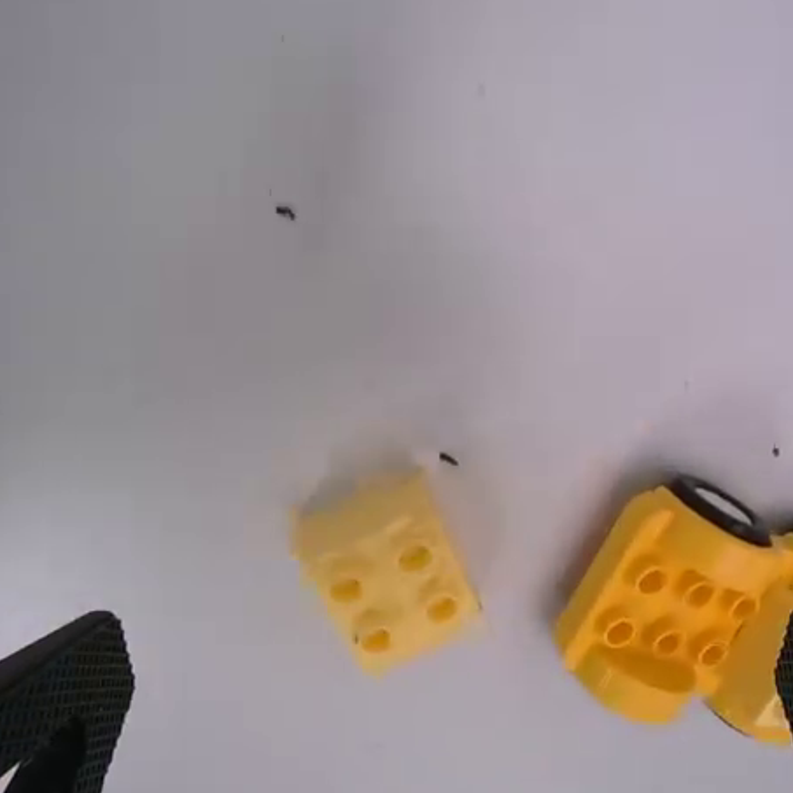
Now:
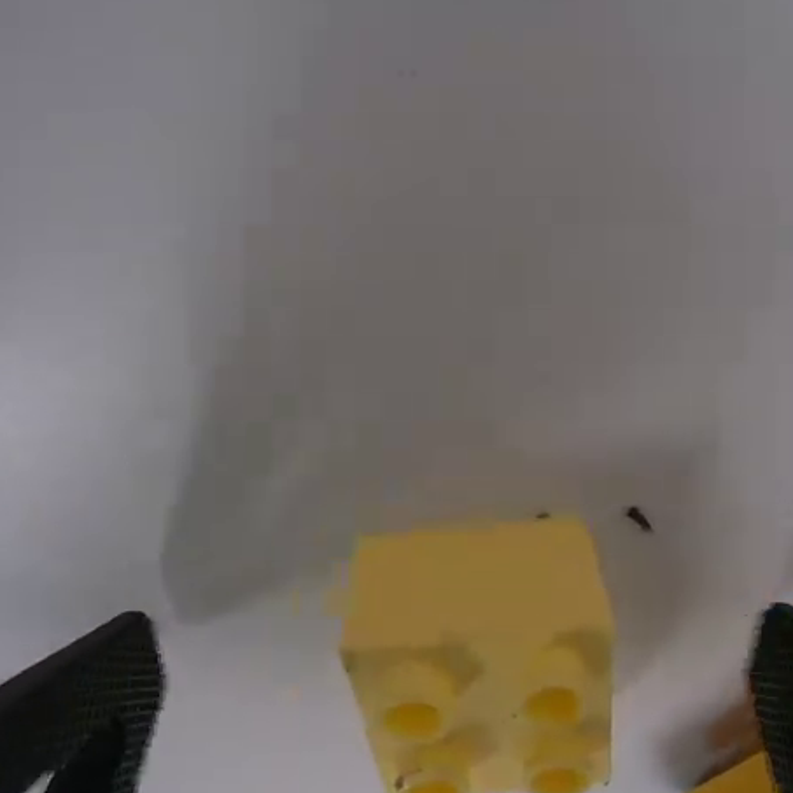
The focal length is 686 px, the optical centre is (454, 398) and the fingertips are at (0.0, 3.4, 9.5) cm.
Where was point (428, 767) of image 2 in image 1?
[367, 622]
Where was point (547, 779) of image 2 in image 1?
[435, 609]
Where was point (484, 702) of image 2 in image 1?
[383, 569]
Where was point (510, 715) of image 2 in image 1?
[398, 572]
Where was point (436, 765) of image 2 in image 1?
[371, 619]
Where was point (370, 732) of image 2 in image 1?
[328, 604]
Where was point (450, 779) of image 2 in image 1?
[382, 626]
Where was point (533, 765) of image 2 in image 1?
[424, 602]
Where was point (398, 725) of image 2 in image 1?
[341, 596]
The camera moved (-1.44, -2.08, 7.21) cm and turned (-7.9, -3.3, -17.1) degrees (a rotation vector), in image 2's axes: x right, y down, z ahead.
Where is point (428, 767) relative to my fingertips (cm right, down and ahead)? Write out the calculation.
Match in image 1: (367, 622)
Lens distortion: small
With the camera's turn undone = (367, 622) rotated by (7.9, 3.3, 17.1) degrees = (363, 493)
Disparity in y = 493 - 767 = -274 px
Pixels from centre = 493 - 398 = 95 px
Depth = (focal length * move down - pixels from centre * move ahead) / disparity = (686 * (-2.08) - 95 * 7.21) / (-274) = (-1426.88 - 684.95) / (-274) = -2111.83 / (-274) = 7.7 cm
Right of the camera = (x - centre x) * depth / focal length = (428 - 454) * 7.7 / 686 = -0.3 cm
Down from the camera = (y - centre y) * depth / focal length = (767 - 398) * 7.7 / 686 = 4.1 cm
Offset = (right, down, depth) - fingertips = (-0.3, 4.1, 7.7) - (0.0, 3.4, 9.5) = (-0.3, 0.7, -1.8) cm
If I closed now, would that point be between the fingertips? yes
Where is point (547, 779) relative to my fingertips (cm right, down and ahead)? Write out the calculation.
Match in image 1: (435, 609)
Lens distortion: small
With the camera's turn undone = (435, 609) rotated by (7.9, 3.3, 17.1) degrees = (429, 502)
Disparity in y = 502 - 779 = -277 px
Pixels from centre = 502 - 398 = 104 px
Depth = (focal length * move down - pixels from centre * move ahead) / disparity = (686 * (-2.08) - 104 * 7.21) / (-277) = (-1426.88 - 749.84) / (-277) = -2176.72 / (-277) = 7.9 cm
Right of the camera = (x - centre x) * depth / focal length = (547 - 454) * 7.9 / 686 = 1.1 cm
Down from the camera = (y - centre y) * depth / focal length = (779 - 398) * 7.9 / 686 = 4.4 cm
Offset = (right, down, depth) - fingertips = (1.1, 4.4, 7.9) - (0.0, 3.4, 9.5) = (1.1, 1.0, -1.6) cm
If I closed now, would that point be between the fingertips? yes
